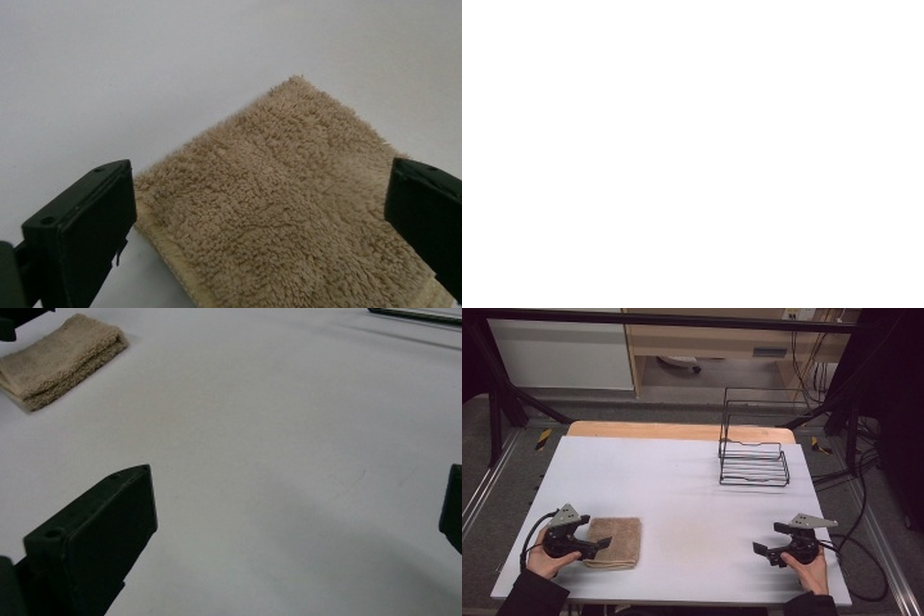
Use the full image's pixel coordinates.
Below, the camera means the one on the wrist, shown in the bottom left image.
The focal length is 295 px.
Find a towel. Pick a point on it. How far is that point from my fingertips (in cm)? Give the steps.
Where the fingertips would meet: pixel (292, 470), depth ≈ 11.2 cm
Towel: pixel (56, 358), depth ≈ 31.8 cm
Forward = object depth - fingertip depth = 31.8 - 11.2 = 20.6 cm
Right of the fingertips ≈ -24.2 cm
Down from the fingertips ≈ -11.0 cm
Total distance = √(forward² + right² + down²) = √(20.6² + (-24.2)² + (-11.0)²) = 33.6 cm
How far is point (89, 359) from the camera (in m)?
0.310
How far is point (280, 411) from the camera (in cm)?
20.0
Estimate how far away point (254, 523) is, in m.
0.152
